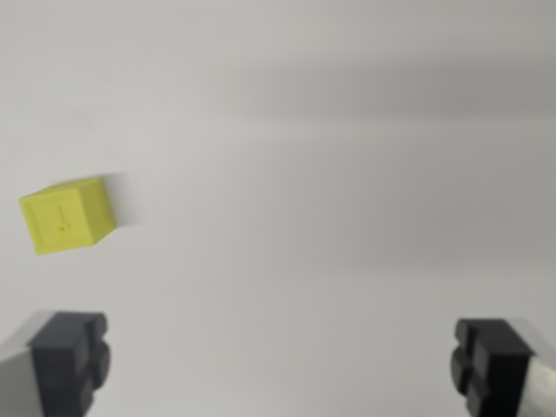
* **dist the surface at (118, 244) to the surface at (177, 351) (mm):** 134
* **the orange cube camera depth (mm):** not in frame
* **the surface at (301, 376) ↔ the surface at (299, 177) distance (mm):** 225
